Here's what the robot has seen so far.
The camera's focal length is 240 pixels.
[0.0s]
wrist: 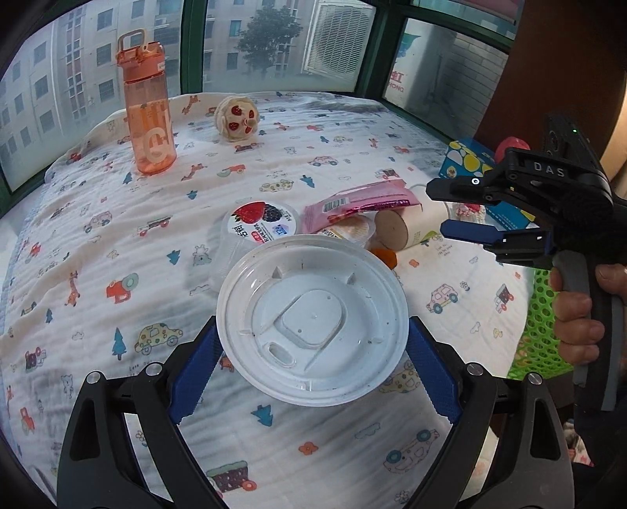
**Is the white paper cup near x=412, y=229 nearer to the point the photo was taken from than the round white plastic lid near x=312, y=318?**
no

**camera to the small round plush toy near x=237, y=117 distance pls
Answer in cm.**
approximately 35.7 centimetres

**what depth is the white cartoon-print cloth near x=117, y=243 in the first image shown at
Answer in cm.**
approximately 22.1 centimetres

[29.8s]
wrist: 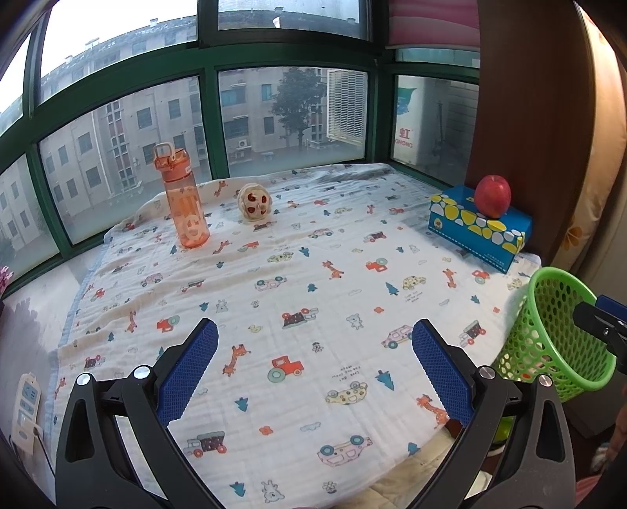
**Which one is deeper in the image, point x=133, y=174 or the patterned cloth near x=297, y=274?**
point x=133, y=174

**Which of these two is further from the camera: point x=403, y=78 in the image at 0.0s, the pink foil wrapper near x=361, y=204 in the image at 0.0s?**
point x=403, y=78 in the image at 0.0s

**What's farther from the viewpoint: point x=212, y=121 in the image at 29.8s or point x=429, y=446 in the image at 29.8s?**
point x=212, y=121 in the image at 29.8s

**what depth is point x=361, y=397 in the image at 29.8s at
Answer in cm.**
approximately 23.8 centimetres

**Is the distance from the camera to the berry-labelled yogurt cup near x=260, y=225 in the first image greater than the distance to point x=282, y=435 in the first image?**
yes

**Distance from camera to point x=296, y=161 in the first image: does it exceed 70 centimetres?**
no

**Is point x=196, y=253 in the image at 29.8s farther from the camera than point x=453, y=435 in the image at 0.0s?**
yes

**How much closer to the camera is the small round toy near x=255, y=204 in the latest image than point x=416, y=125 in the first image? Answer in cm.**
14.2 centimetres

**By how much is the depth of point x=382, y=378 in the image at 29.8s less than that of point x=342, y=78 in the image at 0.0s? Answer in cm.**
43.3 centimetres

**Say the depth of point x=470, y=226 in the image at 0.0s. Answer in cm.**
approximately 18.5 centimetres

